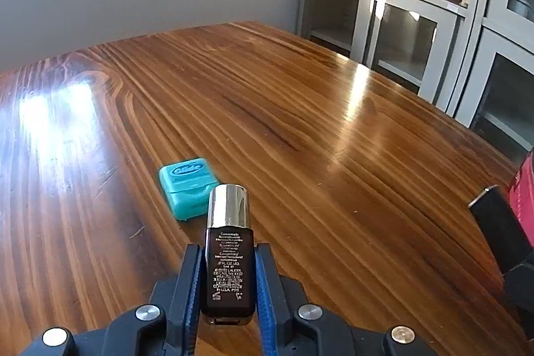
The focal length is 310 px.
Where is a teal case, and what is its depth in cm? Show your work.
Location: (188, 188)
Opposite edges: (165, 196), (219, 181)
Size in the image = √((219 − 165)² + (196 − 181)²) = 56 px
Real size ≈ 4.1 cm
Depth = focal length × real size / size in the image = 310 × 4.1 / 56 = 22.7 cm
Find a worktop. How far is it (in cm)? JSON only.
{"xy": [330, 120], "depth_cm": 33.5}
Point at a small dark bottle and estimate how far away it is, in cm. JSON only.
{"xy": [228, 271], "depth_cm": 11.0}
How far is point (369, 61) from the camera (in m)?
1.16
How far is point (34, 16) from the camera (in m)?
0.82
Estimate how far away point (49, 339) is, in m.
0.06
